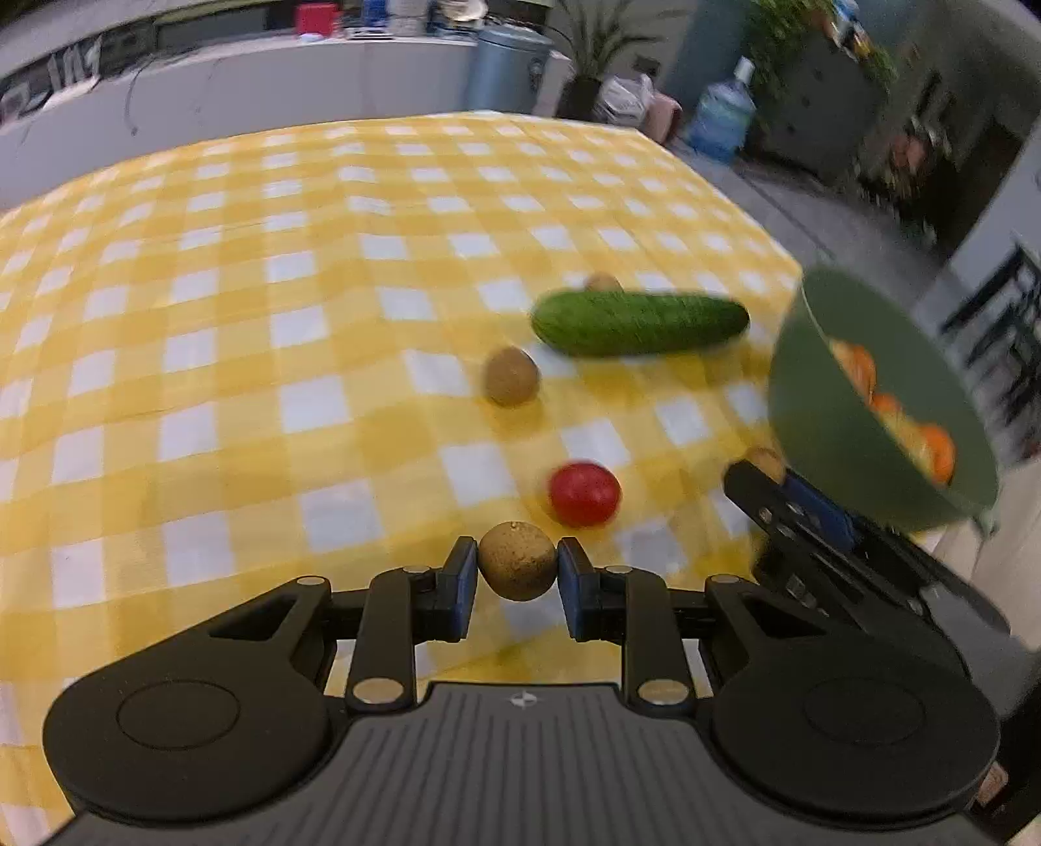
Prompt: Given a 7.8 cm finger opening, is the red tomato @ (584, 492) narrow enough? (Y/N)
Response: Y

Prompt: Can you tell whether the small round brown fruit @ (518, 568) is farther from the camera or closer to it than the red tomato @ (584, 492)?
Response: Closer

